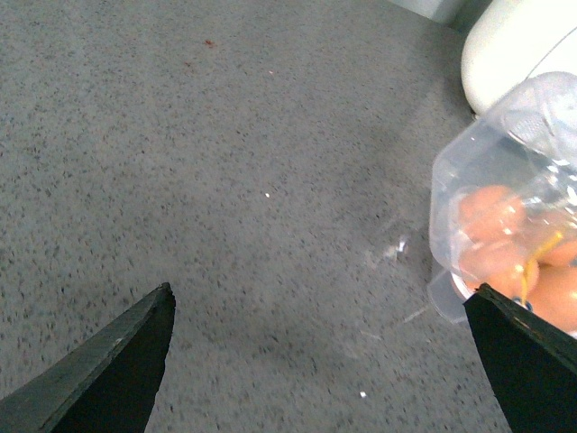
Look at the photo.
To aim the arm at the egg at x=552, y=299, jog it 157 millimeters to the right and 84 millimeters down.
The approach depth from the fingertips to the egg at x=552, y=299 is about 91 millimeters.
